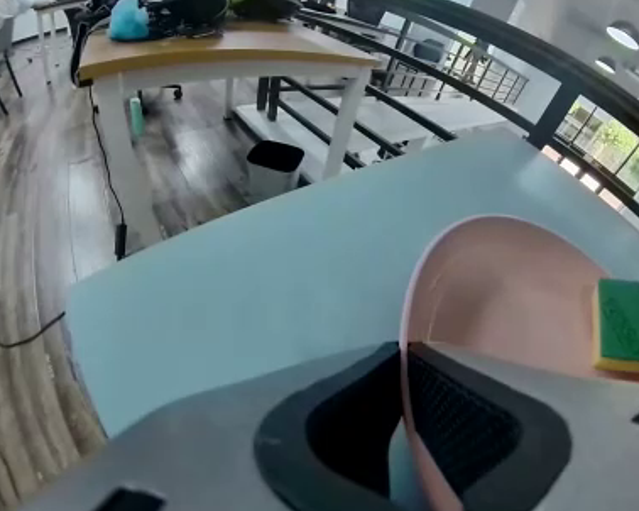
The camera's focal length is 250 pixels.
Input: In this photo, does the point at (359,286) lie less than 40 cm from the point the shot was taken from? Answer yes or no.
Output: yes
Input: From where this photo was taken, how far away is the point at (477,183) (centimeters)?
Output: 25.6 cm
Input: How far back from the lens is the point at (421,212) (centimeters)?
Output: 20.2 cm
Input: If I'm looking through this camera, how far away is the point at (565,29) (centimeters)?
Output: 245.0 cm
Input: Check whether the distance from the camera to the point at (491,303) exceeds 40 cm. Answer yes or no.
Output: no
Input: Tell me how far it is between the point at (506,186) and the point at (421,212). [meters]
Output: 0.176 m
